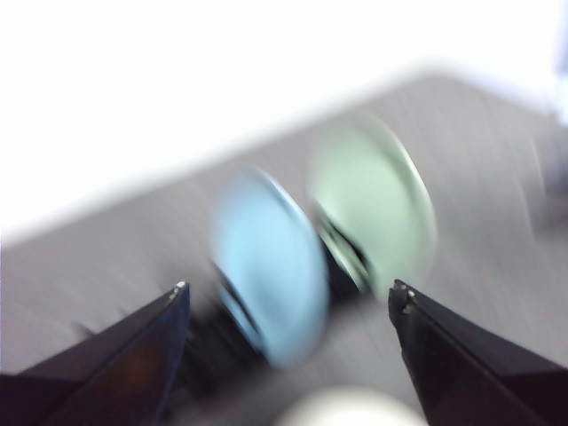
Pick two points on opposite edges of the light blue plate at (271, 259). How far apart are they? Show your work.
Real size ≈ 23.6 cm
Opposite edges: (257, 171), (285, 365)
Size in the image = √((285 - 257)² + (365 - 171)²) = 196 px
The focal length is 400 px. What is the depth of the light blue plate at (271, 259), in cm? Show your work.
Distance from the camera = focal length × real size / size in the image = 400 × 23.6 / 196 = 48.2 cm
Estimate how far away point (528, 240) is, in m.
0.577
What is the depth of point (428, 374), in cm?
10.6
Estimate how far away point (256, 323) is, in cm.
49.2
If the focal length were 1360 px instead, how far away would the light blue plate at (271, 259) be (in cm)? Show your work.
Distance from the camera = focal length × real size / size in the image = 1360 × 23.6 / 196 = 163.8 cm
